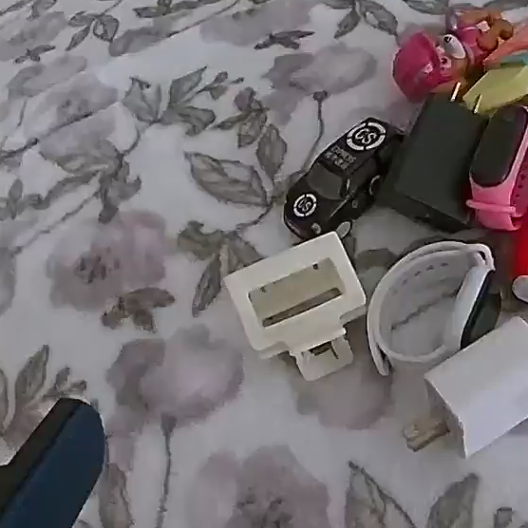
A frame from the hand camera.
i want the black toy car near (335, 191) where the white charger near (493, 384) is. how far left/right, up/down and forward/back in camera terms?
Answer: 5.5 centimeters right, 7.2 centimeters down, 7.6 centimeters back
Which horizontal direction in the frame leads the white watch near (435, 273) to the black toy car?
Answer: Left
Hey, can you tell me if the black toy car is narrower than 1.9 centimeters?
Answer: No
Is the white watch down or up from the black toy car, going by the image?
Answer: Down
